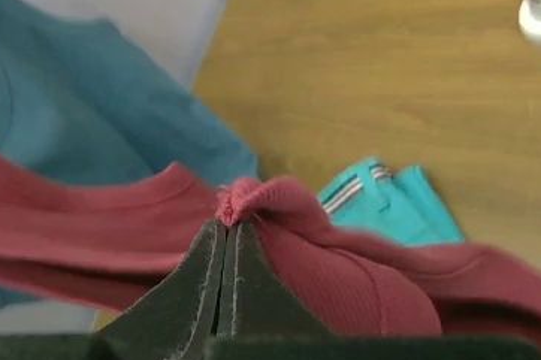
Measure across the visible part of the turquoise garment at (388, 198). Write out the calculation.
Physical size ≈ 11.5 cm
Edges: (332, 182), (452, 217)
Apparent size = √((452 − 332)² + (217 − 182)²) = 125 px
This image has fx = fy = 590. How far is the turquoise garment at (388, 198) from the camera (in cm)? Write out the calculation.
Distance from the camera = focal length × physical size / apparent size = 590 × 11.5 / 125 = 54.3 cm
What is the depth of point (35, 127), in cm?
56.0
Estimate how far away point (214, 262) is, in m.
0.113
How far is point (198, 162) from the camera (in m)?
0.678
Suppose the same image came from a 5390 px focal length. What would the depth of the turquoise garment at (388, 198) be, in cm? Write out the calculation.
Distance from the camera = focal length × physical size / apparent size = 5390 × 11.5 / 125 = 495.9 cm
